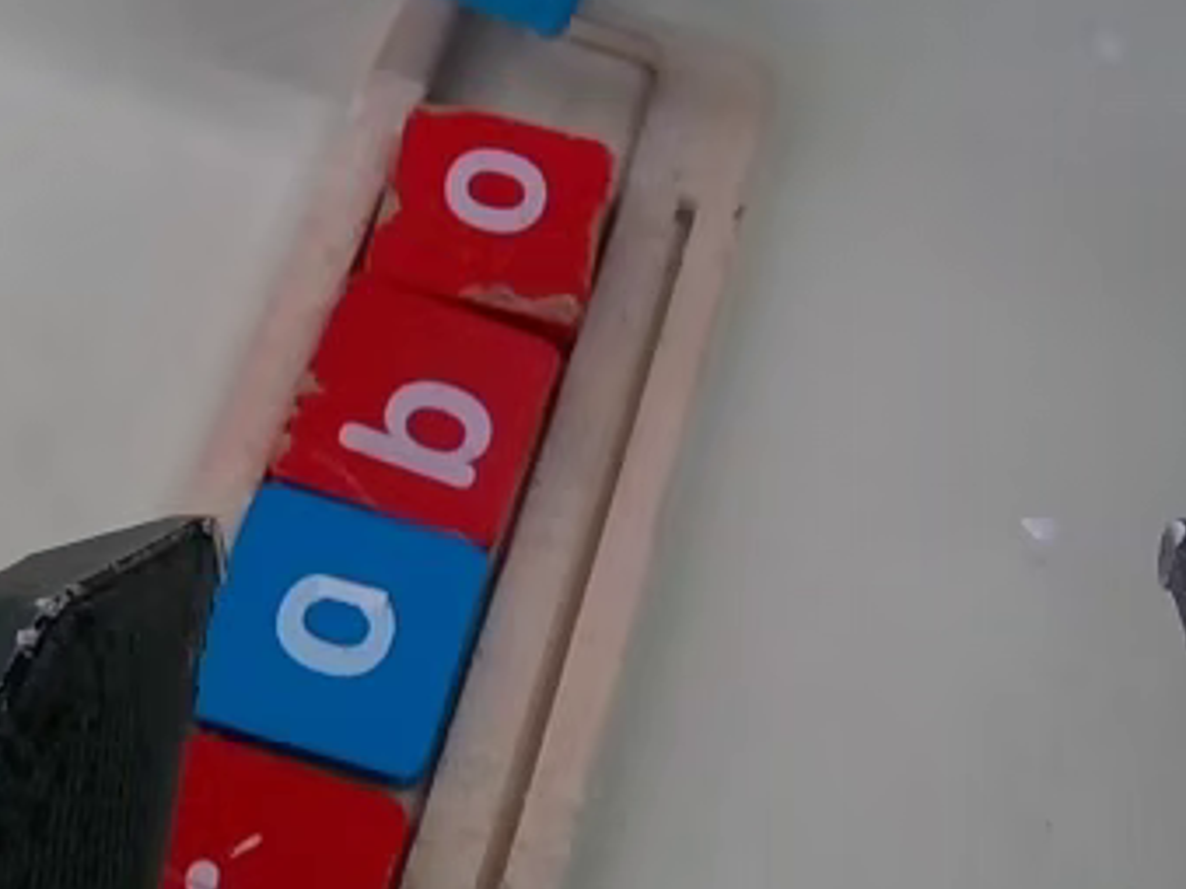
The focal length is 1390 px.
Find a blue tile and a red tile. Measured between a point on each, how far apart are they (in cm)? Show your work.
Blue tile: at (348, 610), depth: about 17.1 cm
Red tile: at (418, 418), depth: about 18.2 cm
Gap in the image plane: about 2.5 cm
Depth gap = 18.2 - 17.1 = 1.1 cm
Straight-line distance = sqrt(gap in the image plane^2 + depth gap^2) = sqrt(2.5^2 + 1.1^2) = 2.7 cm
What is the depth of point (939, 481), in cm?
20.0
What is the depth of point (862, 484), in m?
0.198
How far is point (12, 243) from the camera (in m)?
0.188
